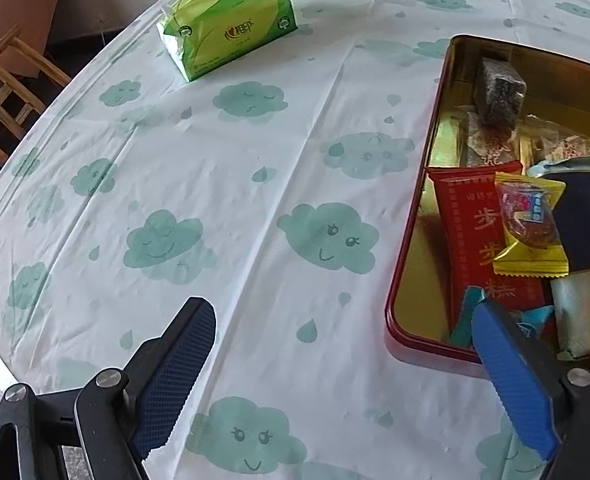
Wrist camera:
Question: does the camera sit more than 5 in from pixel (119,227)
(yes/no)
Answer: yes

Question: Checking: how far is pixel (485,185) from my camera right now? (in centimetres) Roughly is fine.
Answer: Approximately 18 cm.

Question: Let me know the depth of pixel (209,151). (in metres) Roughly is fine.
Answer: Maybe 0.28 m.

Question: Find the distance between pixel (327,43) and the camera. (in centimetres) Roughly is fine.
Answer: Estimated at 33 cm.

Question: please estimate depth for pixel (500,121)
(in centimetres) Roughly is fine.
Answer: Around 21 cm.

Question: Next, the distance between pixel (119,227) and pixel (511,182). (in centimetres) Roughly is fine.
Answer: roughly 28 cm

